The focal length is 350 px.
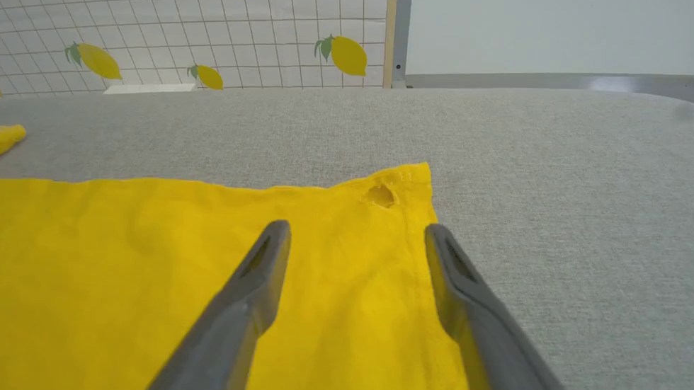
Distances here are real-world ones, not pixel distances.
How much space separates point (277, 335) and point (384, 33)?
2.514ft

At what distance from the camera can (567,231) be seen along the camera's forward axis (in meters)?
0.200

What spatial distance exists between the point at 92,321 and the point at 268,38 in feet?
2.493

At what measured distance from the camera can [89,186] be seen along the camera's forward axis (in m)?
0.223

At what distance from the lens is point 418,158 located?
0.252 m

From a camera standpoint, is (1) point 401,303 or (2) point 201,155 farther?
(2) point 201,155

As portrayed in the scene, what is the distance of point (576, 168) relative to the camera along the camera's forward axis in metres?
0.244

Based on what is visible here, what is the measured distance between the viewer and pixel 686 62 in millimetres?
992

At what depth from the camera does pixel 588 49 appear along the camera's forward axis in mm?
975

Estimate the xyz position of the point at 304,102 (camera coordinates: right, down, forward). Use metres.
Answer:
(-0.039, -0.085, 0.326)

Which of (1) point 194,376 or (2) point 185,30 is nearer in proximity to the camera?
(1) point 194,376

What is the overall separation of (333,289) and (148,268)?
96 mm

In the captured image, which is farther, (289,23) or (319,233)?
(289,23)

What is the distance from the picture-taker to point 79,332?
15.4 centimetres

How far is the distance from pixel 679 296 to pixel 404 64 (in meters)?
0.939

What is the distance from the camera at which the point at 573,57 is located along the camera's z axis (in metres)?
0.995

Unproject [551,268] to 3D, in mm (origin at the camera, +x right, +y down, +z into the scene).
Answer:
(107, 38, 181)
